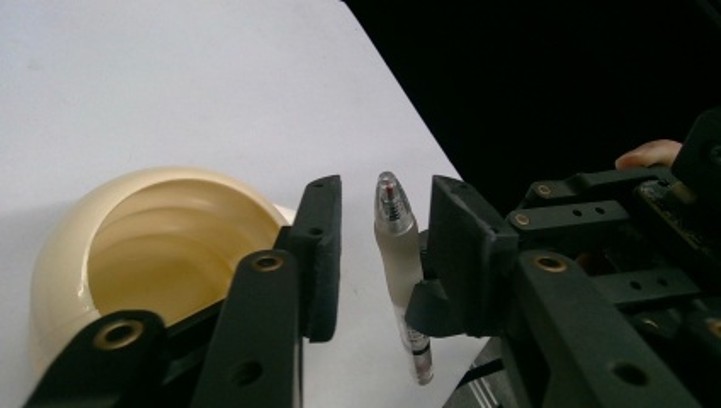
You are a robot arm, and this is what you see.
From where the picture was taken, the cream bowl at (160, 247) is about 22 cm away.
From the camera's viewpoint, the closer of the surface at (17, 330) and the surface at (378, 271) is the surface at (17, 330).
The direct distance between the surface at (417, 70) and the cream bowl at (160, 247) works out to 84 cm.
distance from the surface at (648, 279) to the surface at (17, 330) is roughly 26 cm
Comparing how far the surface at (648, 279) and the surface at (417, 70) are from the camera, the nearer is the surface at (648, 279).
